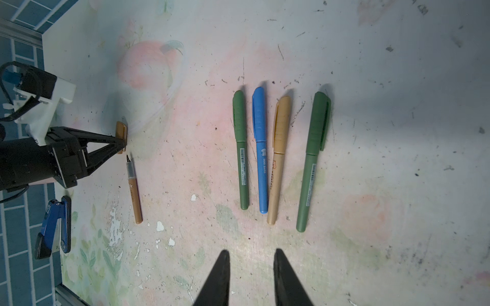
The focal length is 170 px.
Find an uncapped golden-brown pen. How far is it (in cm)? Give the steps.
Position in the image: (134, 190)
Edge pixels: (128, 157), (139, 223)
Size in the image = sqrt((139 - 128)^2 + (223 - 157)^2) = 67 px
Physical size ≈ 11.9 cm
Distance from the camera = focal length * physical size / size in the image = 170 * 11.9 / 67 = 30.2 cm
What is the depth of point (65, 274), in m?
0.519
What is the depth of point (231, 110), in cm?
22.9
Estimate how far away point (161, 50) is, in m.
0.283
